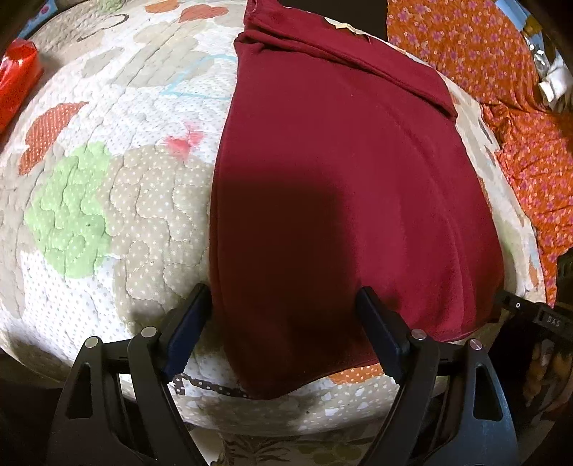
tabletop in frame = No.
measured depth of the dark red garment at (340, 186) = 14 centimeters.
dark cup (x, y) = Not in the image.
